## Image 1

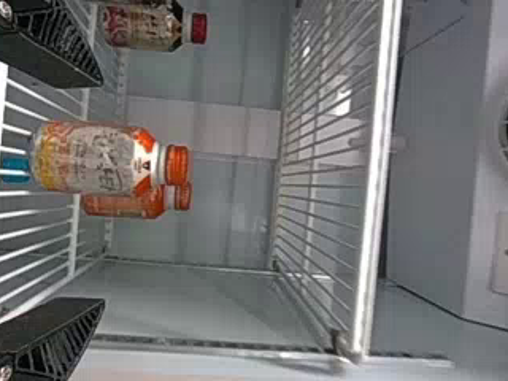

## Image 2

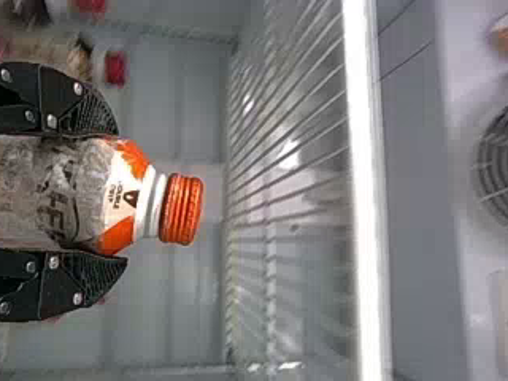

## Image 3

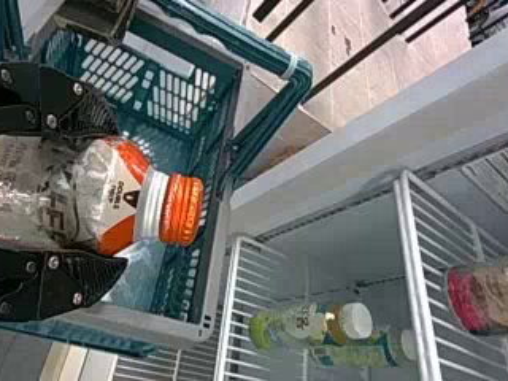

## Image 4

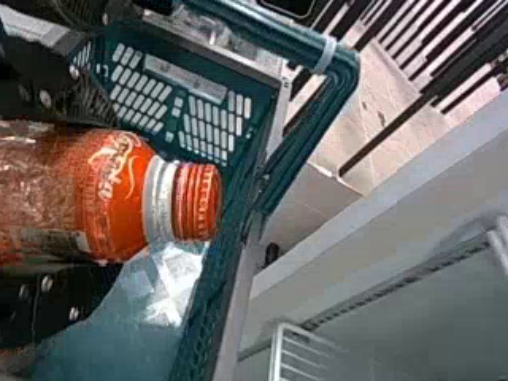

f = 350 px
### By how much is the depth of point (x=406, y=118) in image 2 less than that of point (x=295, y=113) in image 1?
11.5 cm.

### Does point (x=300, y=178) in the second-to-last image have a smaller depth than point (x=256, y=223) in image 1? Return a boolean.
True

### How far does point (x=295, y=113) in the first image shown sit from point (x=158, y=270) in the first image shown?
Roughly 32.8 cm.

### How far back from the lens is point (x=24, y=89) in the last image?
Roughly 12.1 cm.

